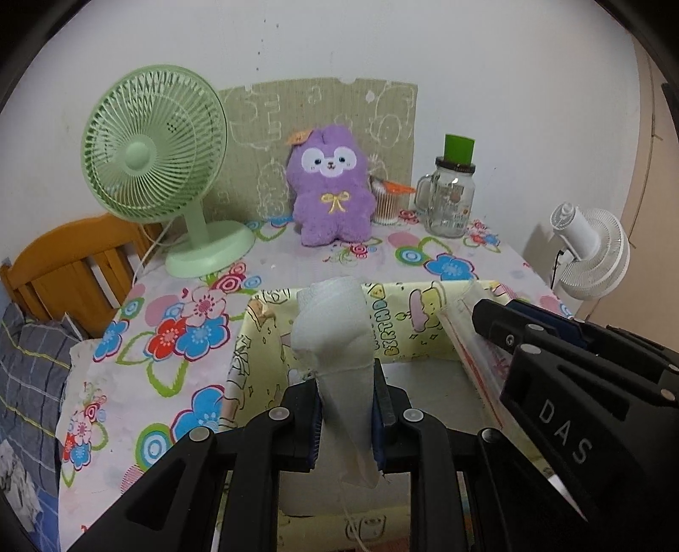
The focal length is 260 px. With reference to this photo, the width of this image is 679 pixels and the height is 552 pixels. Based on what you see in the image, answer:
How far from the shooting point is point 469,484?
0.182 ft

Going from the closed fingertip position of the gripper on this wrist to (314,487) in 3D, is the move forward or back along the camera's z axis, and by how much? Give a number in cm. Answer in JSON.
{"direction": "forward", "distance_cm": 2.3}

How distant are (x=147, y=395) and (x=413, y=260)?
39.8 centimetres

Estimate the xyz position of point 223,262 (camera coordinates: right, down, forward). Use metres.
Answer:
(-0.187, -0.054, 0.381)

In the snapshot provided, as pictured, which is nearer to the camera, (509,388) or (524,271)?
(509,388)

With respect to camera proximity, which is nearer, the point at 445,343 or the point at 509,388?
the point at 509,388

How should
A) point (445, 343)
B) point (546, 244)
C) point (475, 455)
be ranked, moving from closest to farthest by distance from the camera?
1. point (475, 455)
2. point (445, 343)
3. point (546, 244)

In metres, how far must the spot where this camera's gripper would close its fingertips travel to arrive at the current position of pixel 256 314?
0.07

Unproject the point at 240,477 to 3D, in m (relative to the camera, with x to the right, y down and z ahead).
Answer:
(-0.025, 0.045, 0.050)

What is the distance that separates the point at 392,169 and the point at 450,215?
0.551ft

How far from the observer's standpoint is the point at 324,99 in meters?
0.38

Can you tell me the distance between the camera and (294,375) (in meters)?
0.23

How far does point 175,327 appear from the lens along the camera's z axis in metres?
0.28

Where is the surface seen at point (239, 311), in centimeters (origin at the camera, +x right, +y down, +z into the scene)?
(-12.7, 1.9, 30.6)

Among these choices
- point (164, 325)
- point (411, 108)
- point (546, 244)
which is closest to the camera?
point (164, 325)

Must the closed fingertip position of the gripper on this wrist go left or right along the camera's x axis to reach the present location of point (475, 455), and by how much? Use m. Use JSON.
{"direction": "right", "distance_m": 0.041}

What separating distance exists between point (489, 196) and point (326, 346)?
0.66 metres

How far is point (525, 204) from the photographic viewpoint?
1.879ft

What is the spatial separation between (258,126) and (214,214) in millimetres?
206

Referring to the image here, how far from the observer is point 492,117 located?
41.6 centimetres

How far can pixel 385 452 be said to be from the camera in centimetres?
6.8

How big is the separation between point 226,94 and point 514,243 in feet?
2.71

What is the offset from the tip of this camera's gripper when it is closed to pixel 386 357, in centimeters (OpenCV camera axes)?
(3.9, 1.9, 9.1)

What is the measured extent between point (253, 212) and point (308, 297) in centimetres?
48.0

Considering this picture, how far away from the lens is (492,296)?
0.18 metres

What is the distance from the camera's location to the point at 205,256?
0.37 meters

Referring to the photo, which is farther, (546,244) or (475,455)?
(546,244)
